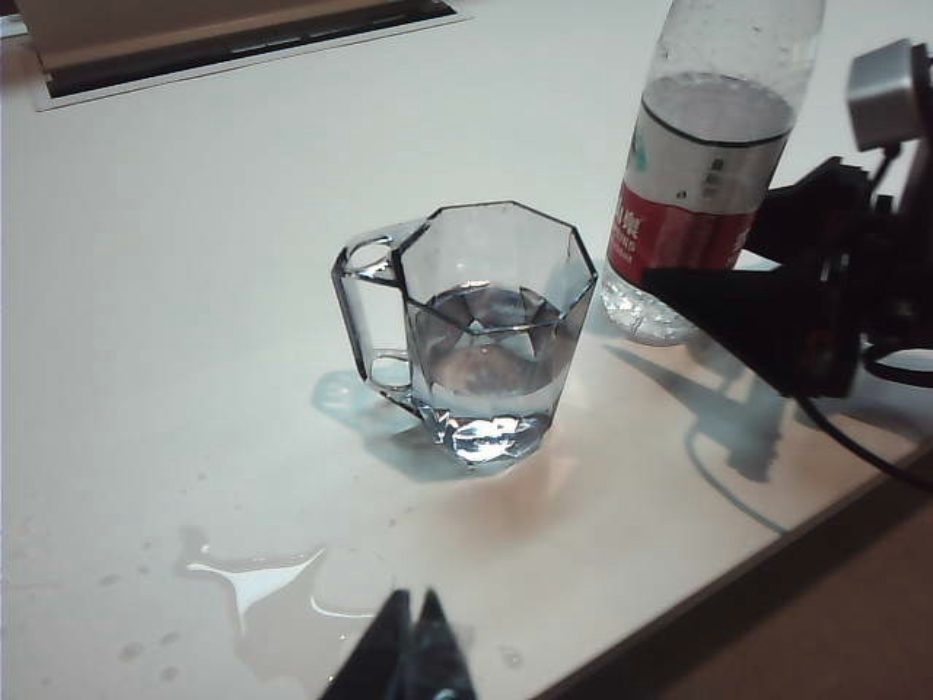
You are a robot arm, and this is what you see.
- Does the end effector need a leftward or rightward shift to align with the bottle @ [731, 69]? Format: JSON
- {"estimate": "right"}
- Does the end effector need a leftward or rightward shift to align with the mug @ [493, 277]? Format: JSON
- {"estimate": "right"}
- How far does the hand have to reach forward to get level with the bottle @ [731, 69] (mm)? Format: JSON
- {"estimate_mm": 237}
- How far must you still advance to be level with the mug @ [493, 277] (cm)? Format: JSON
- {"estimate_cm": 21.9}
